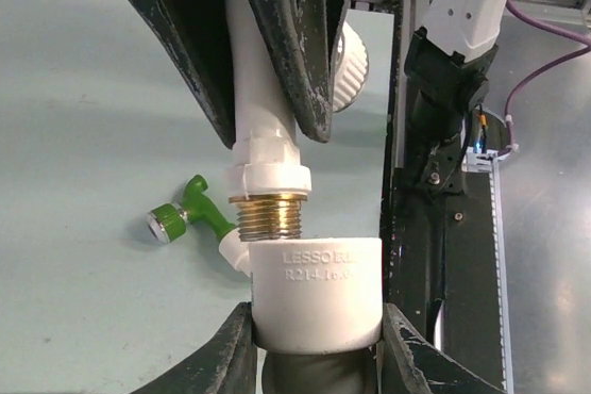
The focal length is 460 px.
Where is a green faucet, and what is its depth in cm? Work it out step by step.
Pixel: (170, 218)
Endpoints: (164, 242), (212, 203)
Span in the image = √((212 − 164)² + (242 − 203)²) = 62 px
Physical span ≈ 6.6 cm
Distance = focal length × physical span / span in the image = 460 × 6.6 / 62 = 49.0 cm
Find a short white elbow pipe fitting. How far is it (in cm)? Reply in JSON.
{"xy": [314, 276], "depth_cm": 11.3}
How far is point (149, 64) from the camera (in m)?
0.625
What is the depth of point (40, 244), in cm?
49.6
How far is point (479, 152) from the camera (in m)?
0.577
